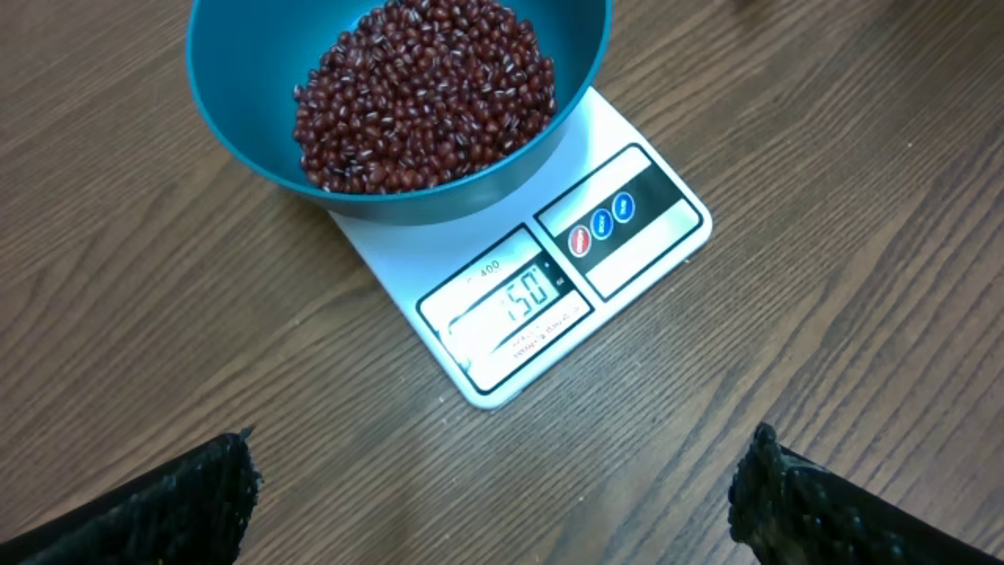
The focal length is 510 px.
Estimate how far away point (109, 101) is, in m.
0.319
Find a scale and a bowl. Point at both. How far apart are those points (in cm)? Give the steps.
Scale: pixel (507, 280), depth ≈ 24.8 cm
Bowl: pixel (259, 41), depth ≈ 23.2 cm
Offset across the image ≈ 15.8 cm
Depth offset = 24.8 - 23.2 = 1.6 cm
Distance = √(offset across the image² + depth offset²) = √(15.8² + 1.6²) = 15.9 cm
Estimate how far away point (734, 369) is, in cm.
24.6
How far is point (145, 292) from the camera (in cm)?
27.7
